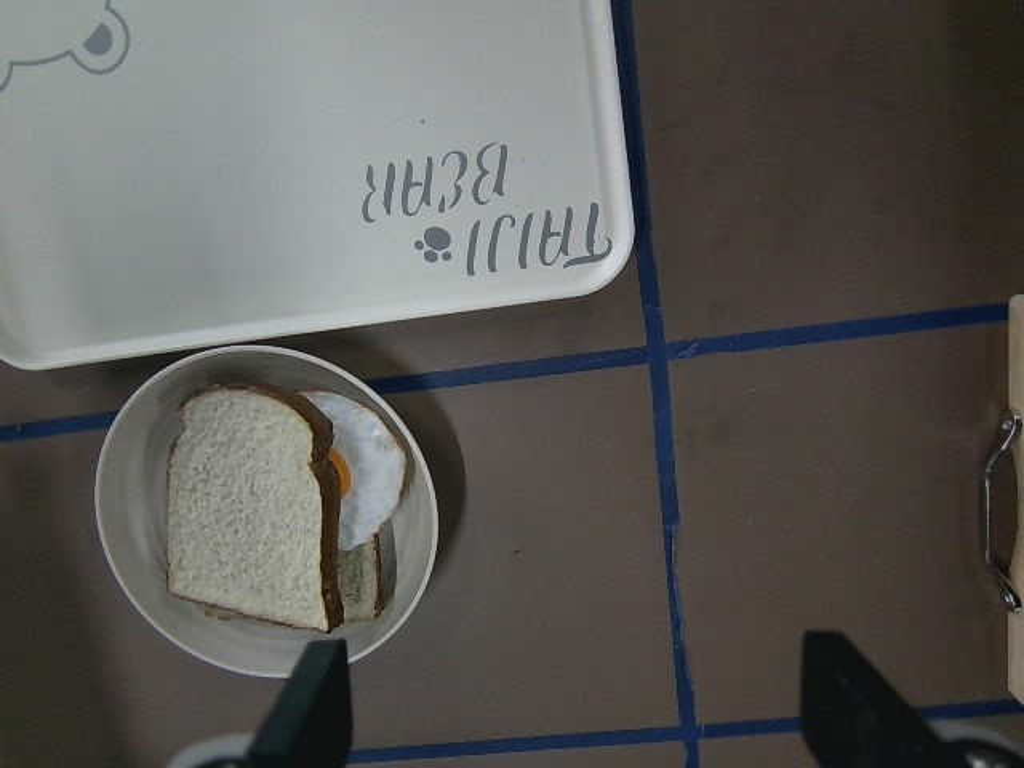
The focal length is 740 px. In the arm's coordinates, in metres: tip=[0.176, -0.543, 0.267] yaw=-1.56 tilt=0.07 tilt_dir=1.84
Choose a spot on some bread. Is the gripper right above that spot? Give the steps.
Bread: at (253, 495)
Going straight down, the gripper lands at: (568, 424)
Gap right in the picture ≈ -0.170 m
Gap up in the picture ≈ -0.029 m
Picture right, in the arm's axes = (cos(yaw), sin(yaw)) = (cos(-1.56), sin(-1.56)) = (0.011, -1.000)
Picture up, in the arm's axes = (-sin(yaw), cos(yaw)) = (1.000, 0.011)
Move = gap right × picture right + gap up × picture up = -0.170 × (0.011, -1.000) + (-0.029) × (1.000, 0.011) = (-0.031, 0.170) m
Goal = tip + move = (0.176, -0.543) + (-0.031, 0.170) = (0.145, -0.373) m
Distance to move = √((-0.031)² + 0.170²) = 0.173 m
Lined up (within 0.02 m)? 0.173 ≥ 0.02, so no
